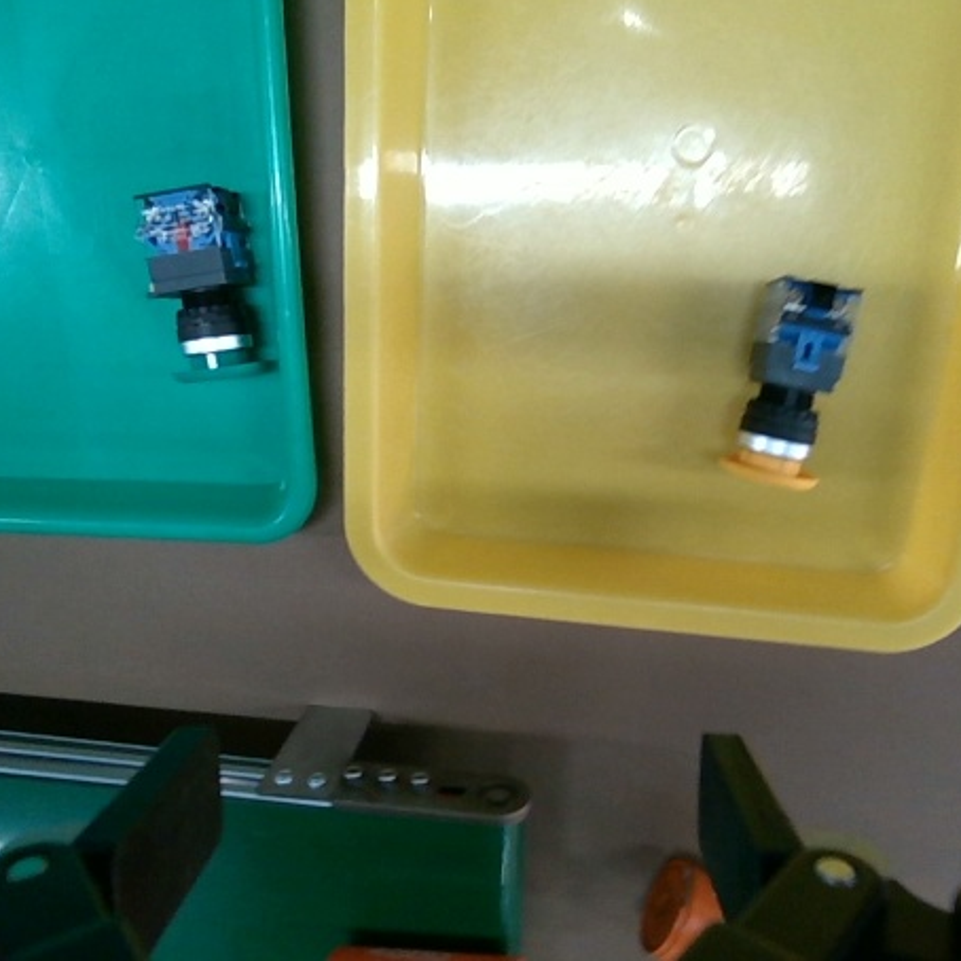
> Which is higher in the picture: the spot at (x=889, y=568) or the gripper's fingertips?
the spot at (x=889, y=568)
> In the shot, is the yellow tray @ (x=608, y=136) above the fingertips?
yes
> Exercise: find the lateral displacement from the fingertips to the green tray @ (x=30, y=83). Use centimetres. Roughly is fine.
20 to the left
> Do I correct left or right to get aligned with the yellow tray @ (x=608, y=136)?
right
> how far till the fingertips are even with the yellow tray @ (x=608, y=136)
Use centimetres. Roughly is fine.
18
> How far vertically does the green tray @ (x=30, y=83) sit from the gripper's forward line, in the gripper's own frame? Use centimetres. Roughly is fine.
20 up
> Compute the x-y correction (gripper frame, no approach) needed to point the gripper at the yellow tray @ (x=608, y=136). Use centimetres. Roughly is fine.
5 to the right, then 17 up
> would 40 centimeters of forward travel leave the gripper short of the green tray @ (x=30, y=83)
no
